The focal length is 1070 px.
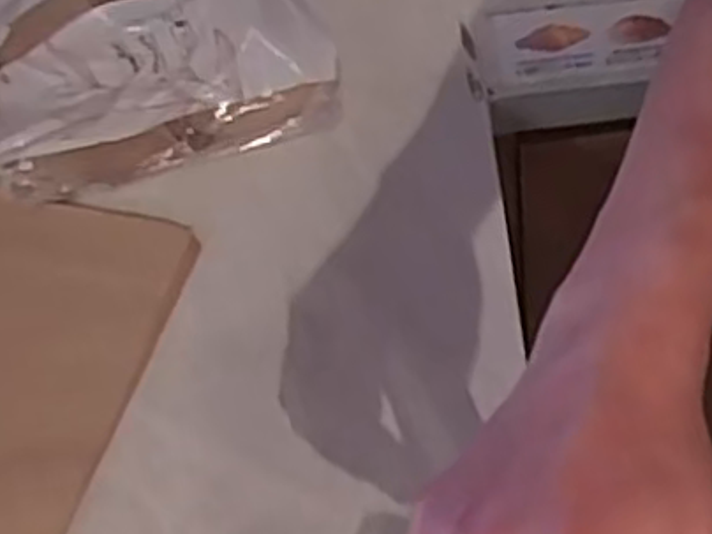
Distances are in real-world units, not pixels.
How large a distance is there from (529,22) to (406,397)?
0.275 m

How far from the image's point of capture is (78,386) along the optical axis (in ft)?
1.988

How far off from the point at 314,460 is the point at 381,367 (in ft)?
0.199

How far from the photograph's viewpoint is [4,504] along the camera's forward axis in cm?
57.6

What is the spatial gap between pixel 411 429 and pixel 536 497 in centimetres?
27.9

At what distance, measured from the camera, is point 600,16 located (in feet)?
2.289

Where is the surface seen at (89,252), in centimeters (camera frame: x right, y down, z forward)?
(-15.3, -1.0, 64.8)

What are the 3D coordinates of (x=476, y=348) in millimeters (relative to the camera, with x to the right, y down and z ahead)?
(69, 45, 595)

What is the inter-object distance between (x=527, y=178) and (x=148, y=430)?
0.298 meters

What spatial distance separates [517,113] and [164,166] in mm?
226

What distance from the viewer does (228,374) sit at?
0.606 metres

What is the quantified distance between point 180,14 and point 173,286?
0.163 m

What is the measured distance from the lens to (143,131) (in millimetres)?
645

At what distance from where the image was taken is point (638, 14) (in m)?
0.694

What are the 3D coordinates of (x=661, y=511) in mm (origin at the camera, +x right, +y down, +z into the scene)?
(86, 69, 297)

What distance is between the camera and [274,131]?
67.0cm

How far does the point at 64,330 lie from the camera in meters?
0.625

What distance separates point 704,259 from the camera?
13.41 inches
